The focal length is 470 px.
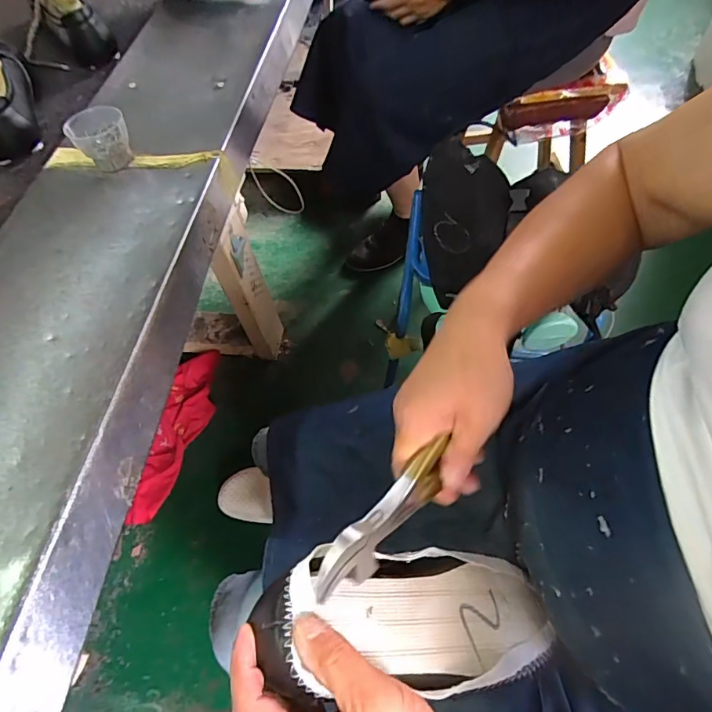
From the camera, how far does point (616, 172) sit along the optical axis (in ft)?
1.210

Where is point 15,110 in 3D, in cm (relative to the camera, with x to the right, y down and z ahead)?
(-46.2, -33.3, 63.3)

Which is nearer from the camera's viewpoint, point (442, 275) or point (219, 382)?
point (442, 275)

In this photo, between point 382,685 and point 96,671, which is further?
point 96,671

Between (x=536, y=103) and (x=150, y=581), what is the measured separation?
4.232 feet

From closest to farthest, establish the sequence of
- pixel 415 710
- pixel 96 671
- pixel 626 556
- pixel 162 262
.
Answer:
1. pixel 415 710
2. pixel 626 556
3. pixel 162 262
4. pixel 96 671

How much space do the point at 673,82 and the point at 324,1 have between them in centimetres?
134.9

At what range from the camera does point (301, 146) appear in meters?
1.525

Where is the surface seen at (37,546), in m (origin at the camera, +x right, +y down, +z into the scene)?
(-0.230, 0.138, 0.338)

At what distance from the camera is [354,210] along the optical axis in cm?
138.0

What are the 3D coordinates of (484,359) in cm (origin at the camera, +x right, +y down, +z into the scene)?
(8.5, 0.2, 30.8)

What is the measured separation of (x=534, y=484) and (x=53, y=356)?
1.444ft

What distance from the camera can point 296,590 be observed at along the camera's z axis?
0.933ft

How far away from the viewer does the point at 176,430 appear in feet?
3.673

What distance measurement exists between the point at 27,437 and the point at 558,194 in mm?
489

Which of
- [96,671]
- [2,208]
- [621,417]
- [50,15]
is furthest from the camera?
[96,671]

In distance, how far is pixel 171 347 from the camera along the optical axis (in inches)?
17.78

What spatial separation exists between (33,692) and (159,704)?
0.710 m

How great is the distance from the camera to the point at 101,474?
372mm

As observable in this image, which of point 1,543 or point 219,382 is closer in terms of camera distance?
point 1,543

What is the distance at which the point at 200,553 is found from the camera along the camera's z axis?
97.7 cm

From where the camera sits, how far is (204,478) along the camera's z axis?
3.522ft

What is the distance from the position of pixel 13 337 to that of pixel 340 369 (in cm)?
82.4
